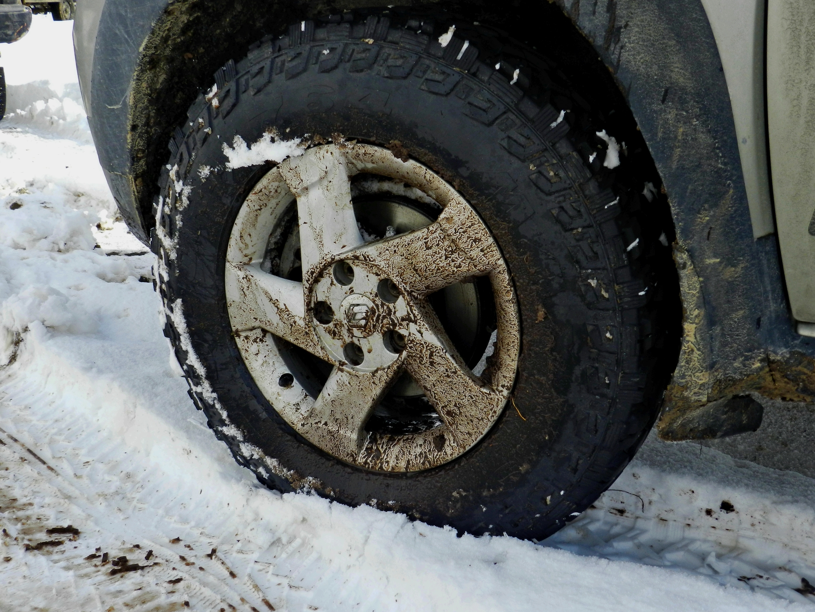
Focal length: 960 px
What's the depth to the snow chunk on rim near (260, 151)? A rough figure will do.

127 cm

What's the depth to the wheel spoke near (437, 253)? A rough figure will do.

119 cm

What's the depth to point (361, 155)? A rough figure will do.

122 cm

